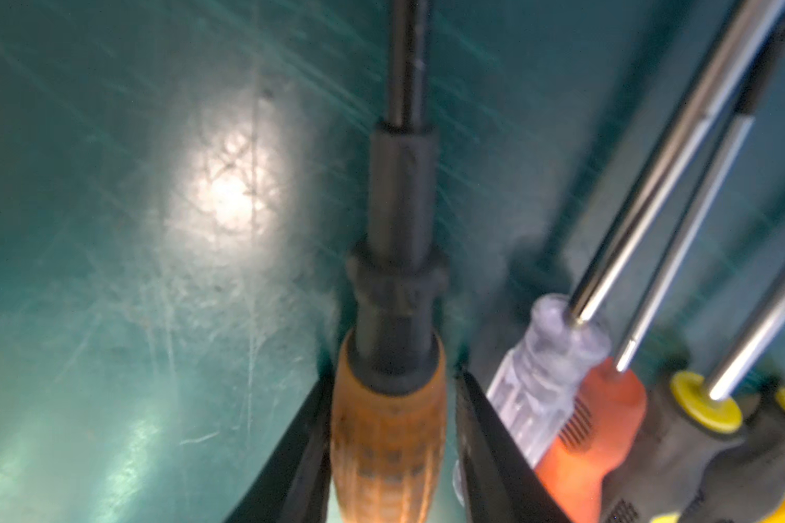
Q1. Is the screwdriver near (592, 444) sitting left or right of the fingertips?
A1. The screwdriver near (592, 444)? right.

